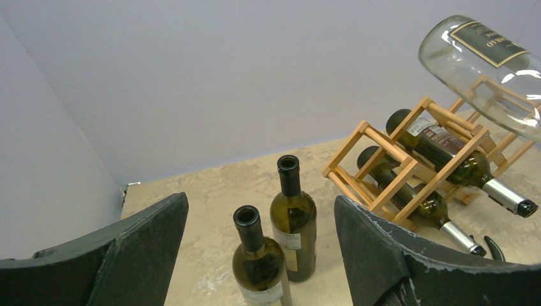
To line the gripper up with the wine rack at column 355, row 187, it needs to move 15.2 cm to the right.
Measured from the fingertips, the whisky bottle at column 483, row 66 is 36.6 cm away.
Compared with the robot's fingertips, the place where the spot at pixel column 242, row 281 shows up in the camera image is lower.
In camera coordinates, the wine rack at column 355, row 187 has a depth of 48.8 cm.
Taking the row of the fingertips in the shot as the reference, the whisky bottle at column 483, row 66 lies above it.
